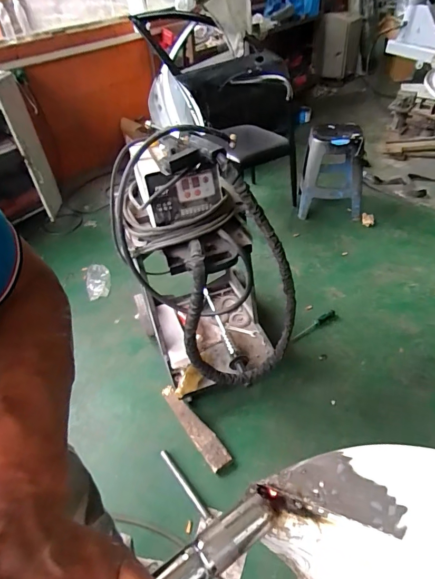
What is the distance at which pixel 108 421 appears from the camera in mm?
1381

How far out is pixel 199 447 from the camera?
1272 millimetres

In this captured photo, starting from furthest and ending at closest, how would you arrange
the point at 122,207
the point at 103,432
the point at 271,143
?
the point at 271,143
the point at 103,432
the point at 122,207

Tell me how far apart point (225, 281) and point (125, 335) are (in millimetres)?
530

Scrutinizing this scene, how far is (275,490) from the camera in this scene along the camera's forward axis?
0.785 ft

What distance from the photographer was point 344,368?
1.48 metres

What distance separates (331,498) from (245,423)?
3.834 ft

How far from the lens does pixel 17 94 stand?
2.22 m

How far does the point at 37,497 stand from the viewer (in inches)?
9.11

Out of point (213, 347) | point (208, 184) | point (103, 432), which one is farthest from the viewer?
point (213, 347)

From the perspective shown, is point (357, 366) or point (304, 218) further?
point (304, 218)

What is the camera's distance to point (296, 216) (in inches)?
94.71

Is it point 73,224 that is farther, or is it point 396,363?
point 73,224

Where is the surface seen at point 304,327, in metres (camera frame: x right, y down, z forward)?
(0.389, 0.171, 1.678)

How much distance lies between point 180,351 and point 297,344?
522mm

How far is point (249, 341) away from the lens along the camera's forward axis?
1525 mm

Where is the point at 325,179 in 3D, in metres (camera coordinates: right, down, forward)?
(0.733, -0.750, 2.558)

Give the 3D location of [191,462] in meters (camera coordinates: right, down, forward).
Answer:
(-0.088, 0.576, 1.249)

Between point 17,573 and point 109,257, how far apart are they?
2136 millimetres

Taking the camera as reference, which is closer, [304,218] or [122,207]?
[122,207]

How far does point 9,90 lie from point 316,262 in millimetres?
2043

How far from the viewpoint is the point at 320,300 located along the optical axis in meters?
1.79

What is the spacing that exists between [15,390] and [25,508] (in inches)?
3.55
